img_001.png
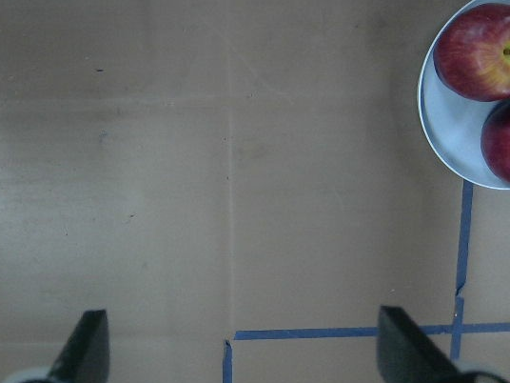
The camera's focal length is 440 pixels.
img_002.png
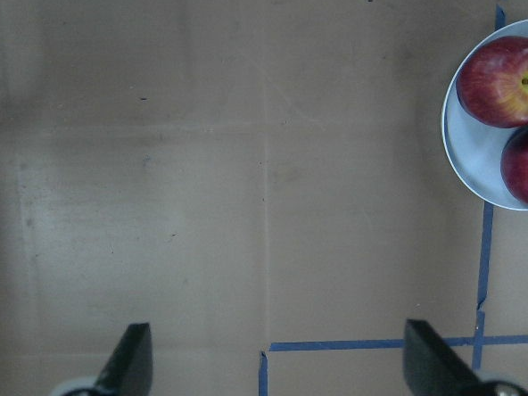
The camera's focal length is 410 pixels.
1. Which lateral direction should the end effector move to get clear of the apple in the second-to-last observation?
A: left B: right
A: left
